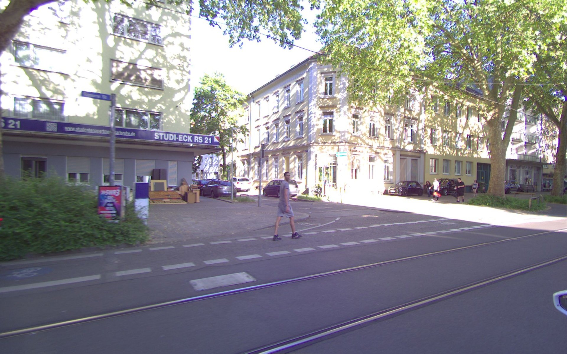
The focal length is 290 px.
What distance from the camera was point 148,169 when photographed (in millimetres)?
18744

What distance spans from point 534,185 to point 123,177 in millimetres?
62273

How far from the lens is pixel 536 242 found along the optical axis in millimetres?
7424

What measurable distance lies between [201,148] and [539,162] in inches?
2369

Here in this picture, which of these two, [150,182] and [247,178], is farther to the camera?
[247,178]

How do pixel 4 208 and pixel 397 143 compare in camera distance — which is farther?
pixel 397 143

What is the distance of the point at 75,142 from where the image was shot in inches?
631

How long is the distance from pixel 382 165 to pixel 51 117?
89.2 feet

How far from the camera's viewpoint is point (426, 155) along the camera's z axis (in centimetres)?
3390

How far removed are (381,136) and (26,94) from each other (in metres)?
27.9

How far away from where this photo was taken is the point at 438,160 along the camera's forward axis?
35.0m

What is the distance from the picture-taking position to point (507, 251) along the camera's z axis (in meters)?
6.43

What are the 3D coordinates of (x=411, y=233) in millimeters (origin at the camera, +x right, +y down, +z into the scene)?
(3703, 1552, 8572)

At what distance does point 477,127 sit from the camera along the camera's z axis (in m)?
39.7

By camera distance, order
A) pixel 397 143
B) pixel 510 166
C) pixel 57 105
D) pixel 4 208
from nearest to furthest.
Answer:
pixel 4 208
pixel 57 105
pixel 397 143
pixel 510 166

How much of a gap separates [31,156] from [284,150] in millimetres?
21343

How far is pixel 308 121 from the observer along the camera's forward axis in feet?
92.2

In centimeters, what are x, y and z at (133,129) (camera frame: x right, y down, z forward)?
(-884, -279, 1693)

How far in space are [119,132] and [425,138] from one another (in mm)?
30847

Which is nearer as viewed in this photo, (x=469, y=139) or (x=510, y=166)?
(x=469, y=139)

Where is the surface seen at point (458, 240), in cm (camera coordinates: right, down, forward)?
(448, 153, 754)

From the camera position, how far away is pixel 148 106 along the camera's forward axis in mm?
18810

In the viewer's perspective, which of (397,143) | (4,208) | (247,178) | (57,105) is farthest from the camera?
(247,178)
